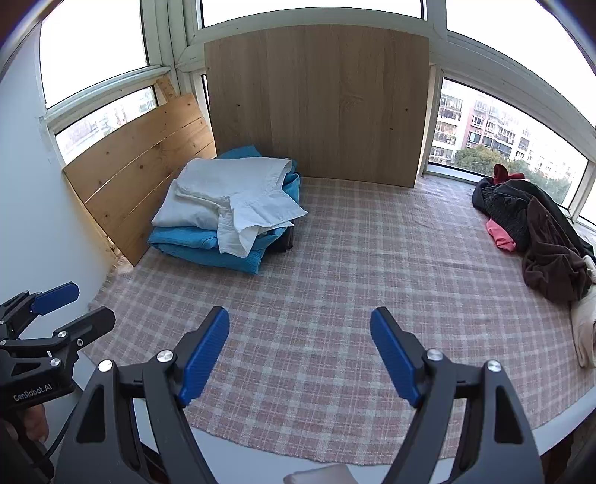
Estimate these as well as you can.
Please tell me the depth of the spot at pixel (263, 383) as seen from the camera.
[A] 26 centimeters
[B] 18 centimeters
[A]
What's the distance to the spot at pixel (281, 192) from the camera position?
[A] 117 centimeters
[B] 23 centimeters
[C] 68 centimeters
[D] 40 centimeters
[D]
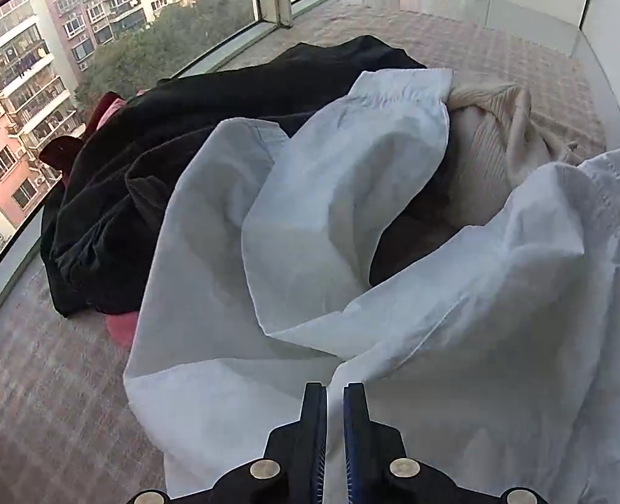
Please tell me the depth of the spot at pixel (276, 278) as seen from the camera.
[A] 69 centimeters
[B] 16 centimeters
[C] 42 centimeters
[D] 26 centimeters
[D]
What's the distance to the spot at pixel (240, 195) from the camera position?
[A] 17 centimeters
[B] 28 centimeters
[B]
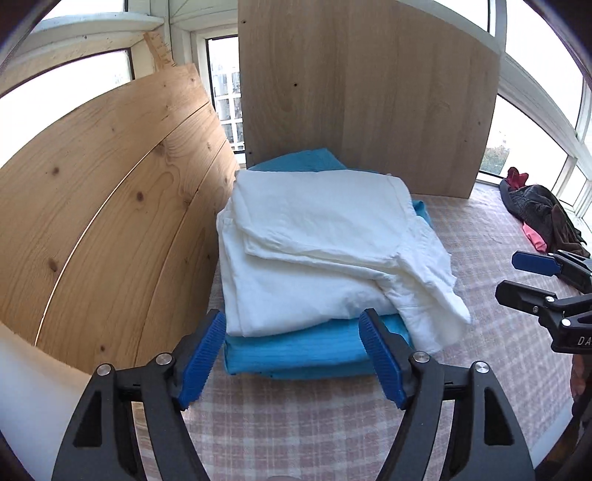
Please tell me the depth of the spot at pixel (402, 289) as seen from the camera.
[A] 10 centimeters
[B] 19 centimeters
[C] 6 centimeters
[B]
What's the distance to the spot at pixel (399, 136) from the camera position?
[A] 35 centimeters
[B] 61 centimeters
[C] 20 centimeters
[A]
